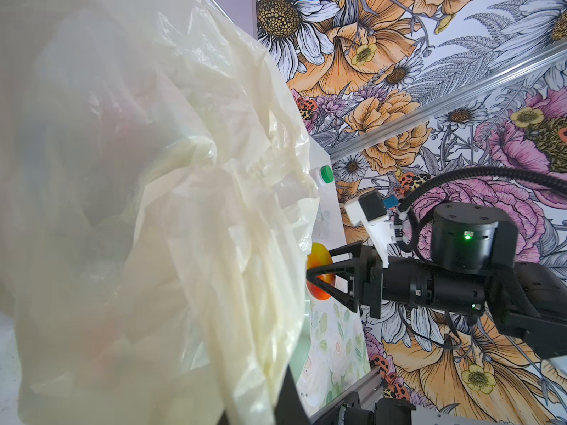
What is the distance between the camera and the surface at (427,170)?
83.9 cm
How far off is the surface at (444,227) from whoever took this picture?
28.3 cm
Tell me the distance between the camera and the red-yellow mango at (318,258).
37.3 cm
is the surface at (461,141) more distant from the lens than the surface at (343,373)
Reply YES or NO.
YES
Let me check the distance from the surface at (461,141) to the red-yellow mango at (318,258).
72.5 cm
Compared to the surface at (471,224), how much farther from the lens is the surface at (278,30)?
28.7 cm
Give me the range from the camera to the surface at (514,413).
62.9 cm
